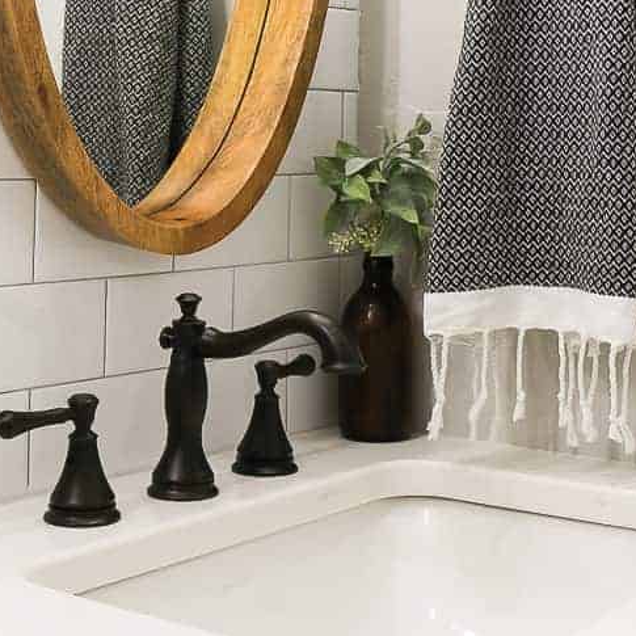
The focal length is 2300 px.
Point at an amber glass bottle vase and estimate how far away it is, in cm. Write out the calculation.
Pixel: (383, 359)
Opposite edges: (377, 442), (379, 257)
Span in the image = √((379 − 377)² + (442 − 257)²) = 185 px
Actual span ≈ 14.3 cm
Distance = focal length × actual span ÷ span in the image = 2300 × 14.3 ÷ 185 = 177.8 cm
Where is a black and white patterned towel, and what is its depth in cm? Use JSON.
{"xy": [552, 105], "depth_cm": 172.9}
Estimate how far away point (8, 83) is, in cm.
154.7
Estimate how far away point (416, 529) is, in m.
1.68
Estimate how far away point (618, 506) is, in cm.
163.7
